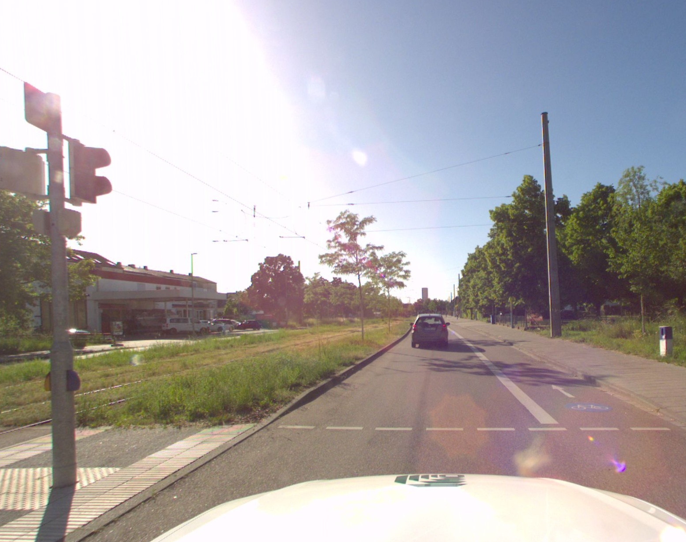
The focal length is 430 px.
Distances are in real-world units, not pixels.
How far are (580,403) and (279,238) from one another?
19.3m

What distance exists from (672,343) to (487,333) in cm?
1603

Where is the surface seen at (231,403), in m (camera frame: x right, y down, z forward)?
(-1.75, 2.14, 7.23)

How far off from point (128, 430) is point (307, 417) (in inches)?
92.8

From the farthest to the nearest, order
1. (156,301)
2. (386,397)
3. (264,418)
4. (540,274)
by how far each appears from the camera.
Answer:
1. (156,301)
2. (540,274)
3. (386,397)
4. (264,418)

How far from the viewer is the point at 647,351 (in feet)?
37.3

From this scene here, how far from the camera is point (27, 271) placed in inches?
1377

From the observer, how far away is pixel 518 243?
29669mm

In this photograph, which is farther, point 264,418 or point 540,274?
point 540,274

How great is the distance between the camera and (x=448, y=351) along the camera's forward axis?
16577 millimetres

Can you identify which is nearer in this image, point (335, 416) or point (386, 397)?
point (335, 416)

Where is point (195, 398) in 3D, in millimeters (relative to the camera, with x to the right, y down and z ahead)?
(-2370, 2121, 7518)

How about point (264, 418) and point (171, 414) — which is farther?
point (171, 414)

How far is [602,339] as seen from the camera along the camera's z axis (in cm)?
1547

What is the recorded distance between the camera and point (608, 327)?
17.5 meters

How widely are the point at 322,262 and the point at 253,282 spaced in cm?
6007

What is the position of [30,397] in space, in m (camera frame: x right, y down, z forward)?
(-6.01, 2.52, 9.55)

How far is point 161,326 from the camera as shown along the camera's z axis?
2059 inches

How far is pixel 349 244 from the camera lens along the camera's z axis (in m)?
18.9

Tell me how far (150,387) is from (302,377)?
2.87 metres

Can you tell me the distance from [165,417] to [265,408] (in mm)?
1430

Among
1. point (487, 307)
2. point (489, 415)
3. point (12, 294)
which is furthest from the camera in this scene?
point (487, 307)

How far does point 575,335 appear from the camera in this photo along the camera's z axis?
17.9 metres
